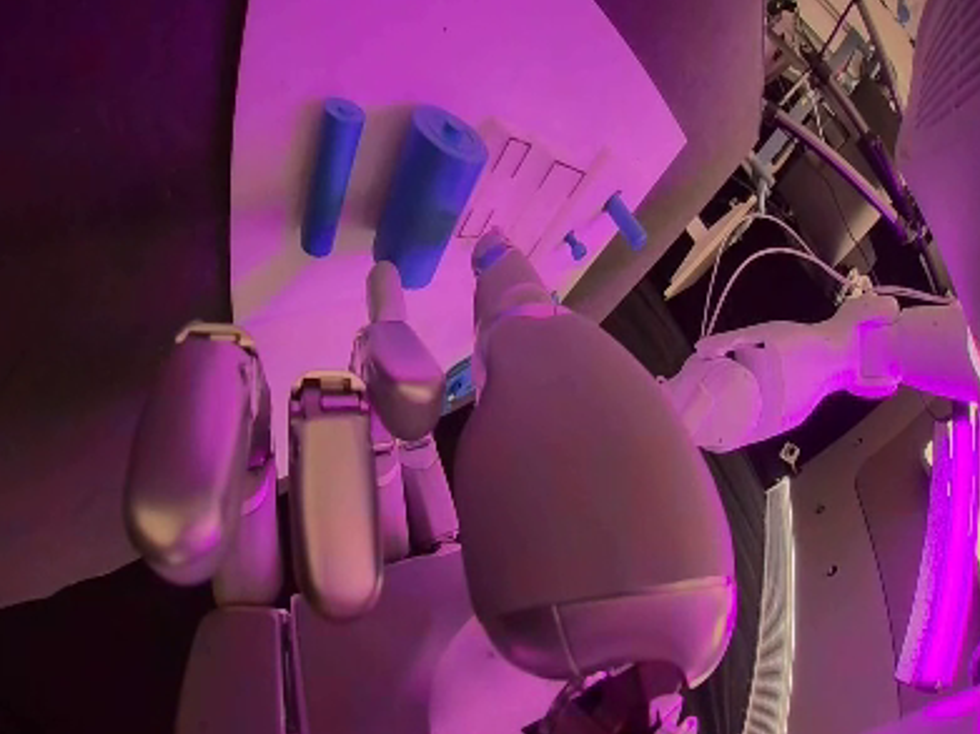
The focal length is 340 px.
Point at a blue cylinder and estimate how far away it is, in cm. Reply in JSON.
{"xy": [439, 166], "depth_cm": 11.0}
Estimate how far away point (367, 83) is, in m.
0.10
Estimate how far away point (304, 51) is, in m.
0.08
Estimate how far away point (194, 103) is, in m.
0.07
